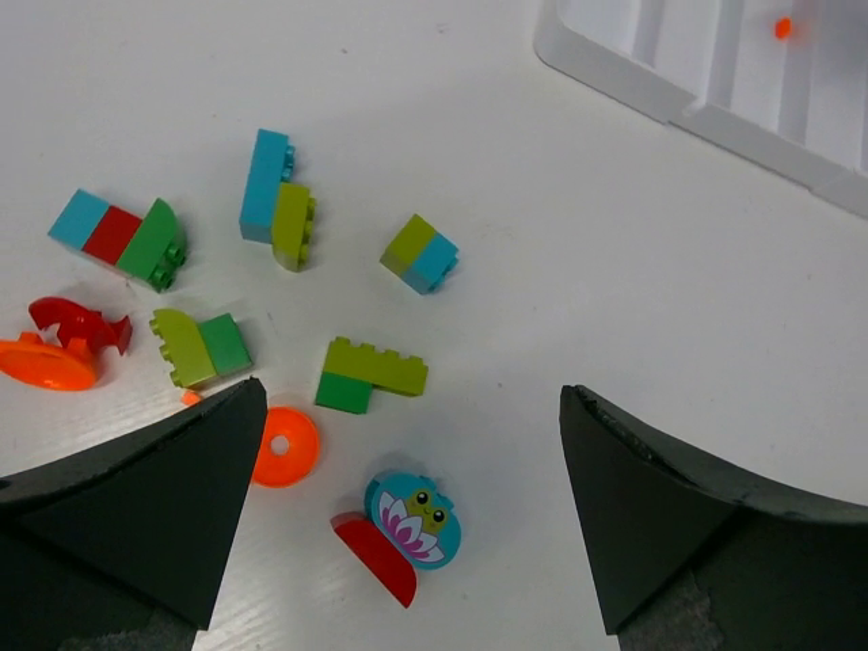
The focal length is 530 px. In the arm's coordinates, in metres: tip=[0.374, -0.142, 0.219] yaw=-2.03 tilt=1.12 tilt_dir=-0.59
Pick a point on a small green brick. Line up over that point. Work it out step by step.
Small green brick: at (345, 393)
Where the gripper would land: (343, 422)
Offset right in the picture ≈ -0.003 m
Offset up in the picture ≈ 0.015 m
Picture right, in the arm's axes = (cos(yaw), sin(yaw)) = (cos(-2.03), sin(-2.03)) = (-0.443, -0.896)
Picture up, in the arm's axes = (-sin(yaw), cos(yaw)) = (0.896, -0.443)
Move = offset right × picture right + offset up × picture up = -0.003 × (-0.443, -0.896) + 0.015 × (0.896, -0.443) = (0.015, -0.004) m
New position = tip + move = (0.374, -0.142) + (0.015, -0.004) = (0.389, -0.146) m
Length of the move = √(0.015² + (-0.004)²) = 0.016 m
Already lined up (within 0.02 m)? 0.016 < 0.02, so yes
